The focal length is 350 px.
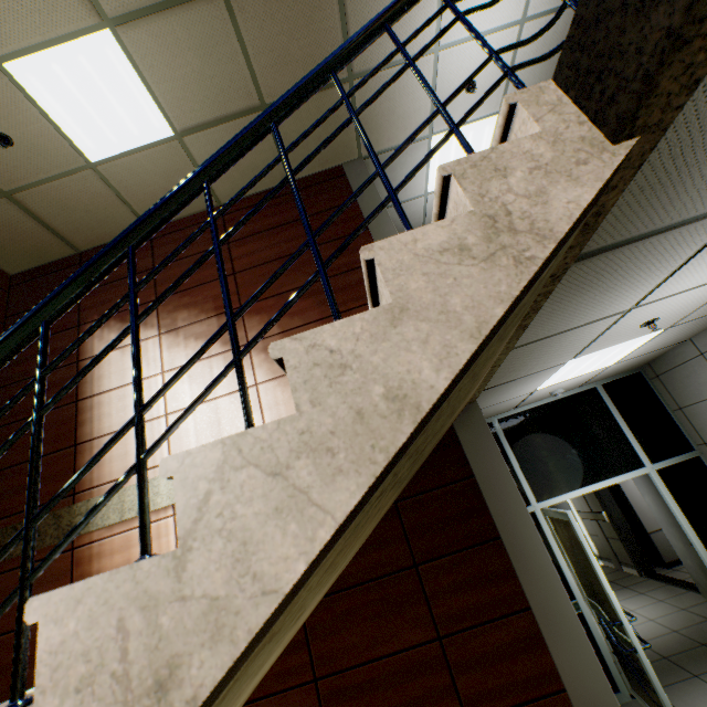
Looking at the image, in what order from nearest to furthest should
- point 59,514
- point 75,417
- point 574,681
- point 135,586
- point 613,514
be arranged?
point 135,586
point 574,681
point 59,514
point 75,417
point 613,514

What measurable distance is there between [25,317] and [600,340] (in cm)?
366

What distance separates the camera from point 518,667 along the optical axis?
2.58m

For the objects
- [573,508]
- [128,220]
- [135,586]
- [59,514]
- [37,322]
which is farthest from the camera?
[573,508]

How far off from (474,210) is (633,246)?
125 cm

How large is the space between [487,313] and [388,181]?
0.56 metres

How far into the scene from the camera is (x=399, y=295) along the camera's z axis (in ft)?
2.63

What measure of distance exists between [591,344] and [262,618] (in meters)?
3.33

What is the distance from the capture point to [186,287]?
4.34 m

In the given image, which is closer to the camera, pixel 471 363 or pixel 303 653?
pixel 471 363

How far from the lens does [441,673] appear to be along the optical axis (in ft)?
8.61

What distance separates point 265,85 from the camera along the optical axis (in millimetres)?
3713

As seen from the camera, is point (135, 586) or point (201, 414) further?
point (201, 414)

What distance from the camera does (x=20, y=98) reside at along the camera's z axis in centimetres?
323

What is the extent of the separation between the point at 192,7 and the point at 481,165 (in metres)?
3.69

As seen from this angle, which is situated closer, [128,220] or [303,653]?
[303,653]

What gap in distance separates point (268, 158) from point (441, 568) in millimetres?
4799

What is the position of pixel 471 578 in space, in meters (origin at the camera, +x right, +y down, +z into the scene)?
(0.94, 1.80, 2.83)

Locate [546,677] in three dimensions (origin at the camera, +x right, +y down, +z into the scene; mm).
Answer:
(1386, 2331, 2541)

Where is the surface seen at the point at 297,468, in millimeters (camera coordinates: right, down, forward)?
(-108, 223, 683)

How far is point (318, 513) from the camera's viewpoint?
25.5 inches

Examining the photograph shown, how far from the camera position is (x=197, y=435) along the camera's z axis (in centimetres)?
359

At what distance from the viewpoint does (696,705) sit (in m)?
3.50
